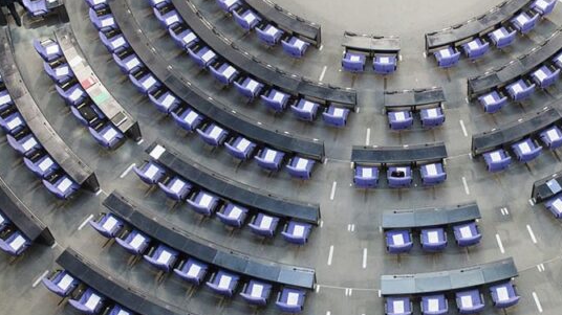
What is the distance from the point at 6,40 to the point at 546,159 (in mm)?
13107

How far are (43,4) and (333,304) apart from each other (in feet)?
34.7

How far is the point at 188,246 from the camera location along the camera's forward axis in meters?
17.7

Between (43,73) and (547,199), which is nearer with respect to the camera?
(547,199)

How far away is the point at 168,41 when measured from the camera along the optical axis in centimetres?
2161

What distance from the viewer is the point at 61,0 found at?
2169 centimetres

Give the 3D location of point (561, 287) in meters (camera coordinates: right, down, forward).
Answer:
(5.80, 2.71, 16.94)

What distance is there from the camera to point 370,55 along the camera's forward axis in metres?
20.3

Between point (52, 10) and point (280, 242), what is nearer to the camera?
point (280, 242)

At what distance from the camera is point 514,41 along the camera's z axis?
67.4ft

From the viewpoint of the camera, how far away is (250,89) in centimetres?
1980

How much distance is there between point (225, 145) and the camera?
1919 cm

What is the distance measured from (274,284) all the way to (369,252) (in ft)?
7.10

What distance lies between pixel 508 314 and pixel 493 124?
4727 millimetres

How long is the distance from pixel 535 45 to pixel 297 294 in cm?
889

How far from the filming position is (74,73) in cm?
2017

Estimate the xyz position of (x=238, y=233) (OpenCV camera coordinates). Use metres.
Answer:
(-0.88, 1.64, 18.51)

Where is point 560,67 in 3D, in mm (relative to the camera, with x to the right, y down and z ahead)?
(6642, -2130, 19169)

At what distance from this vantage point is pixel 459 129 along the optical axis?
19.4 m

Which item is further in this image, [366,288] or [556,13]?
[556,13]

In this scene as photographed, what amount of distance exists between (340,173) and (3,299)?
741 centimetres
